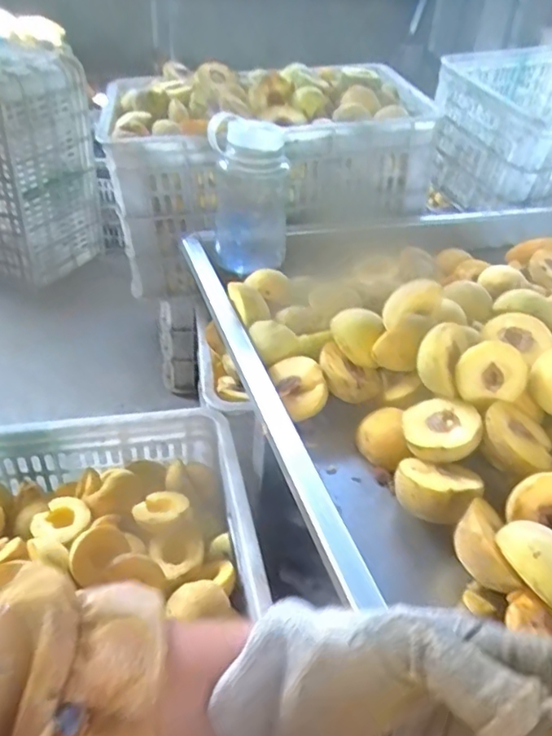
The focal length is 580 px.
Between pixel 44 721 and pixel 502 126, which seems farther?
pixel 502 126

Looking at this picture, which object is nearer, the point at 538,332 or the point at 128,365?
the point at 538,332

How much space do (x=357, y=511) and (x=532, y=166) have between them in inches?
41.93

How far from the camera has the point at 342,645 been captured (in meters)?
0.25

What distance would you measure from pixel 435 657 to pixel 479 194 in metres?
1.34

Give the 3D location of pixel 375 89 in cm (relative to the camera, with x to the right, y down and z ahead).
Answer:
(17.5, -49.1, 102.9)

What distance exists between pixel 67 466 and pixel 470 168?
1115 mm

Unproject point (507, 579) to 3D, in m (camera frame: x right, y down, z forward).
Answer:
(0.155, 0.142, 0.392)

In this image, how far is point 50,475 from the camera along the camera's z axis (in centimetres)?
77.3

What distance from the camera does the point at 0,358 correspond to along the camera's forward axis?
4.225 ft

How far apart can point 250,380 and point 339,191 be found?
19.58 inches

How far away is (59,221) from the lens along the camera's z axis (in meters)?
1.46

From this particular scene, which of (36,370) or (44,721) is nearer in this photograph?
(44,721)

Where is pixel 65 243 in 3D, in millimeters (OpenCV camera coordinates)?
(-565, -335, 1568)

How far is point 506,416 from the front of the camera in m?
0.49

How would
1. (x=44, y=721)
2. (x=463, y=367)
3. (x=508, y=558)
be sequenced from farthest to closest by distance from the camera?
(x=463, y=367) > (x=508, y=558) > (x=44, y=721)

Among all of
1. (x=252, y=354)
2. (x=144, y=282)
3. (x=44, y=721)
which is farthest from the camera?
(x=144, y=282)

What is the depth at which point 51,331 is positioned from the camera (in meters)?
1.32

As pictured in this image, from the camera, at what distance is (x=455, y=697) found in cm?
21.2

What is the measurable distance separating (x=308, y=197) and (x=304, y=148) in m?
0.08

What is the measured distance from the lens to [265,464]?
716 millimetres

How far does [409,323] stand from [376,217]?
480 mm

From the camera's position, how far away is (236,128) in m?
0.64
